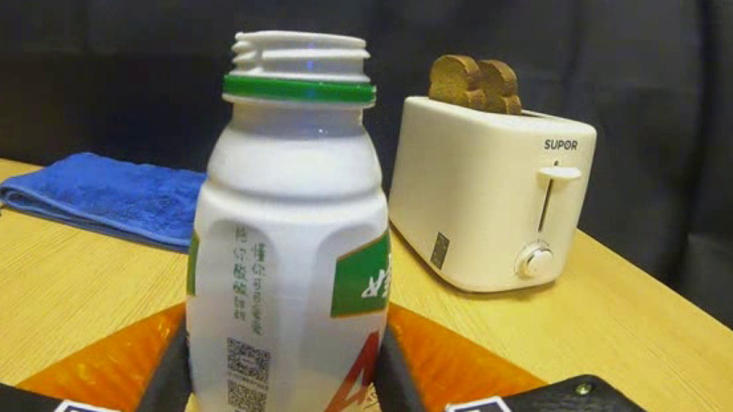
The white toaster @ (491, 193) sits twelve inches from the camera.
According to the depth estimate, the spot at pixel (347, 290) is four inches from the camera.
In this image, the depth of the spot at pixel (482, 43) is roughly nineteen inches.
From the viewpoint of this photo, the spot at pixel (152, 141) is eighteen inches away.
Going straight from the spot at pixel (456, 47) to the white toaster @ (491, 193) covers ten inches.
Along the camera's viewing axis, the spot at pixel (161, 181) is seventeen inches out.
